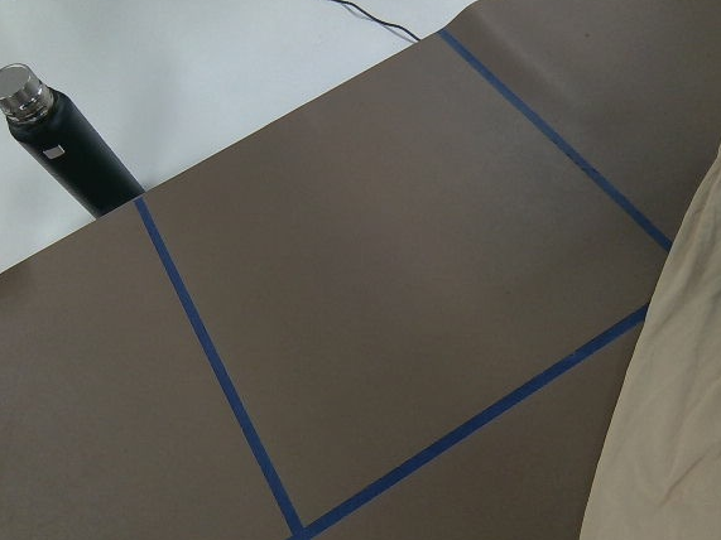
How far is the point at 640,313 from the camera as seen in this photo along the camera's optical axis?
50.2cm

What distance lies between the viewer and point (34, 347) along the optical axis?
575 mm

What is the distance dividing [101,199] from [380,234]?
1.110ft

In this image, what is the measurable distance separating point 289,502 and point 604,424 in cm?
25.9

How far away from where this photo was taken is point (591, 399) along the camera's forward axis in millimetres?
475

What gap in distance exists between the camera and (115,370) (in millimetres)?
550

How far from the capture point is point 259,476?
48.5cm

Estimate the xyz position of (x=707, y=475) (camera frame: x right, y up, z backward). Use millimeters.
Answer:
(259, -153, -434)

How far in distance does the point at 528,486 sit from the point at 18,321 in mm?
509

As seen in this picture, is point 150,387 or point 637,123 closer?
point 150,387

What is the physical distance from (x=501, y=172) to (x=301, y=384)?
0.287 meters

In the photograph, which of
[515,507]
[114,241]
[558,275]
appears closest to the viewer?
[515,507]

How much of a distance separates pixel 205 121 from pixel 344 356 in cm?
46.6

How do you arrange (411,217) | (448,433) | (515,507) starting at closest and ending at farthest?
(515,507)
(448,433)
(411,217)

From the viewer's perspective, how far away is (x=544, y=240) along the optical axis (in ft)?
1.795

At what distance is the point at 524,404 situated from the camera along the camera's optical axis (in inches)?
18.93

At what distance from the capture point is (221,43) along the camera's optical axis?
903mm

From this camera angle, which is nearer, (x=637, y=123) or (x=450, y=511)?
(x=450, y=511)

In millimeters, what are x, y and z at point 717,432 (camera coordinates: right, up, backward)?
(274, -125, -447)

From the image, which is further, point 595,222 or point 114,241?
point 114,241

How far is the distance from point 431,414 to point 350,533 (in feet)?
0.370

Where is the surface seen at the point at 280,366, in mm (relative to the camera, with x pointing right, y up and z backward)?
(-72, -87, -528)

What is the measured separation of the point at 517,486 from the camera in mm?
452
